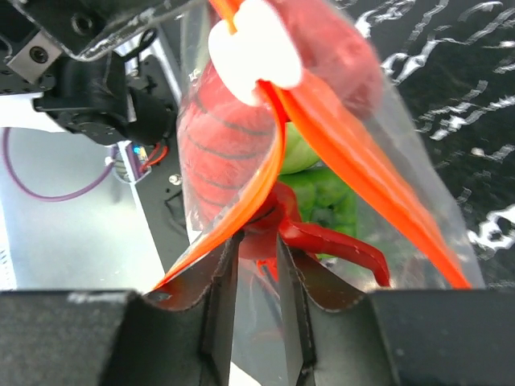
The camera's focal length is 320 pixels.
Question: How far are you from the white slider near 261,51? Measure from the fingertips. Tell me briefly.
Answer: Around 3.5in to the white slider near 261,51.

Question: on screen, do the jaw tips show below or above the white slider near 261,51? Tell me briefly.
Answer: In the image, the jaw tips are below the white slider near 261,51.

